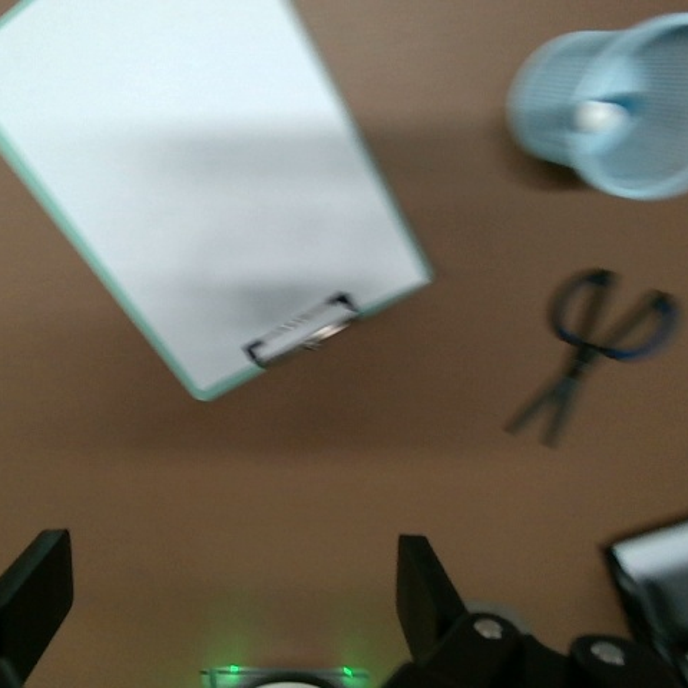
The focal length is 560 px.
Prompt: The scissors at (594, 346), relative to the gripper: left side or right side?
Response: right

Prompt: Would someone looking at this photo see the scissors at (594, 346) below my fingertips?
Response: no

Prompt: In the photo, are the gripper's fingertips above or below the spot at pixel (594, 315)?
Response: below

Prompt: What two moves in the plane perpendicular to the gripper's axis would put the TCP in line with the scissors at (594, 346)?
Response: 27.6cm to the right, then 2.6cm up

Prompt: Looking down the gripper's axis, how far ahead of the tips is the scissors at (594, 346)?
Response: approx. 29.2cm

